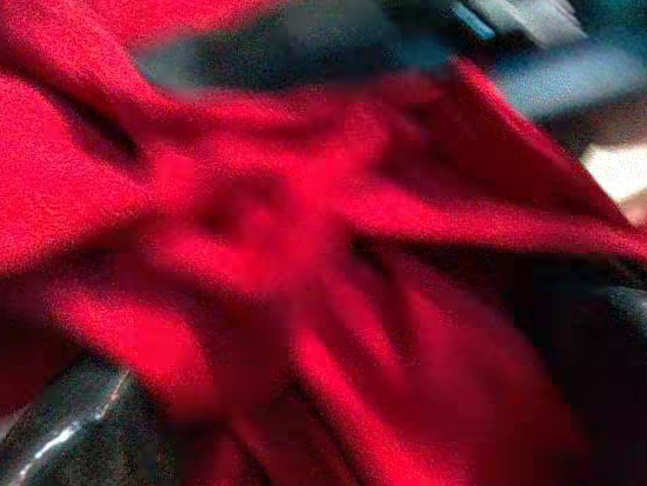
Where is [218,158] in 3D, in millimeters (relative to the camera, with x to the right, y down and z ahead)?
(-15, -12, 69)

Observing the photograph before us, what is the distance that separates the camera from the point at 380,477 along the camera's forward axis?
6.3 centimetres

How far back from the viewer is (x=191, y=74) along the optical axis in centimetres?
7.8

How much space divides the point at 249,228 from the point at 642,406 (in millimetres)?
57

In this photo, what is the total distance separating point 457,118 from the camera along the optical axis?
0.075m

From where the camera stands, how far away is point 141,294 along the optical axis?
0.064m

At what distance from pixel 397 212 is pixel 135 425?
4.6 cm

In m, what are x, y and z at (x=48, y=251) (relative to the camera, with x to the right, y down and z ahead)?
(-0.033, 0.001, 0.059)

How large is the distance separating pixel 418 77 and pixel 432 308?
0.123 ft

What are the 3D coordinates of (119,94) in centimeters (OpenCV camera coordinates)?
(-2.9, -2.1, 6.9)

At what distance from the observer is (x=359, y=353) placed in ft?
0.232

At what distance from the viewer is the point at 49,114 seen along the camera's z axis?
6.9cm

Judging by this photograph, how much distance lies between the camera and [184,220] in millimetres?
66

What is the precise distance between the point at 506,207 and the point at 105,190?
5.8 cm

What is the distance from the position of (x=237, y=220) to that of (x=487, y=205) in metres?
0.039

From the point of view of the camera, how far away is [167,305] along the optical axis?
6.5cm

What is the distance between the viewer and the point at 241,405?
0.070 metres
